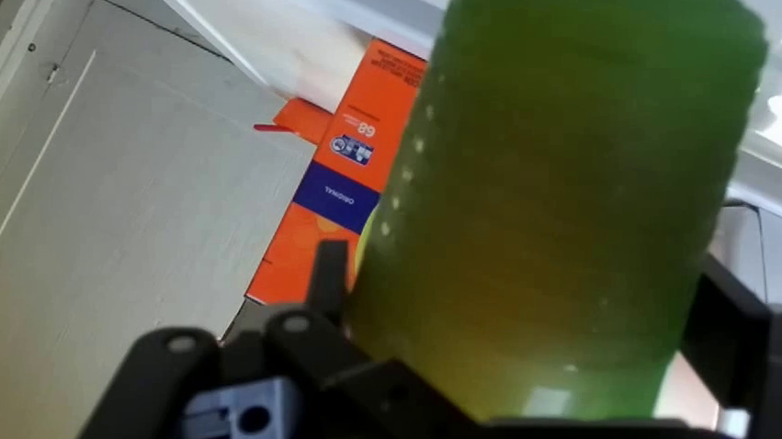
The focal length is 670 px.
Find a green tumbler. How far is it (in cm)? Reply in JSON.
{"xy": [541, 223], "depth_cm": 12.3}
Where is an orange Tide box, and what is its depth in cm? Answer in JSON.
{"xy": [337, 196], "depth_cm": 41.9}
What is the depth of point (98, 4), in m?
1.417
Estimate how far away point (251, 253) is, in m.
1.406
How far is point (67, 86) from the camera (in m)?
1.418
